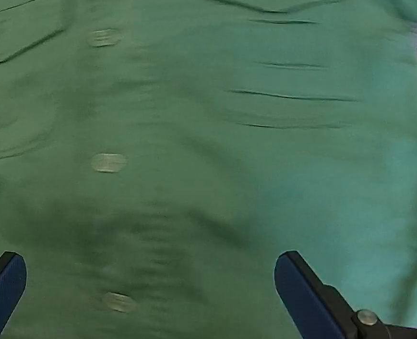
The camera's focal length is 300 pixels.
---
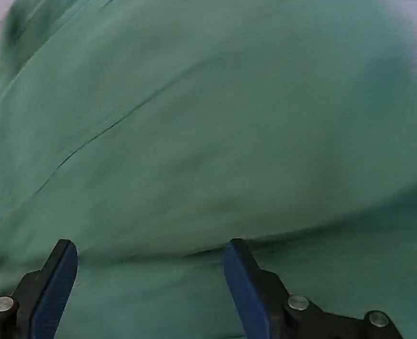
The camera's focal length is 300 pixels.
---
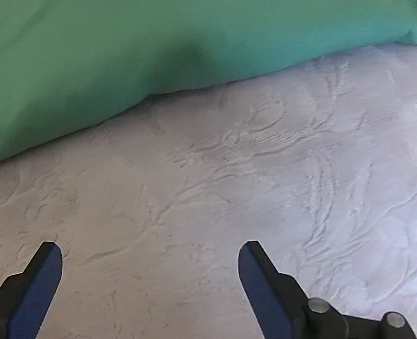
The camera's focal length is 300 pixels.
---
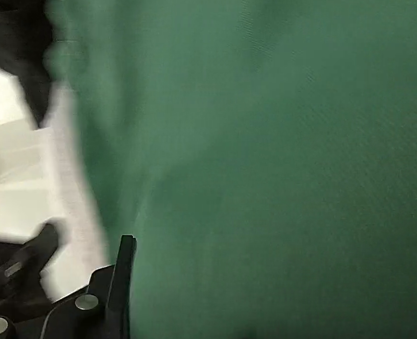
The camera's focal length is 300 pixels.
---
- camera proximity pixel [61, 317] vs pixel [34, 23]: pixel [61, 317]
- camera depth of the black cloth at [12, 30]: 37.7 cm
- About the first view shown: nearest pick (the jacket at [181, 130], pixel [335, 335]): pixel [335, 335]
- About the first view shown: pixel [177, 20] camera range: 23.9 cm
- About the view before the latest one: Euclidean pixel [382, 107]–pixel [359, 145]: 3.0 cm
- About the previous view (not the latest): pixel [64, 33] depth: 16.3 cm
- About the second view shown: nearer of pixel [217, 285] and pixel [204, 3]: pixel [217, 285]
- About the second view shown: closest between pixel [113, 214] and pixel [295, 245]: pixel [295, 245]
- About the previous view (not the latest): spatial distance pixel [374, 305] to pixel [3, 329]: 18.5 cm
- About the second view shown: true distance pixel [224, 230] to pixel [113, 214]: 7.1 cm
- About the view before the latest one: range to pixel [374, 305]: 14.7 cm
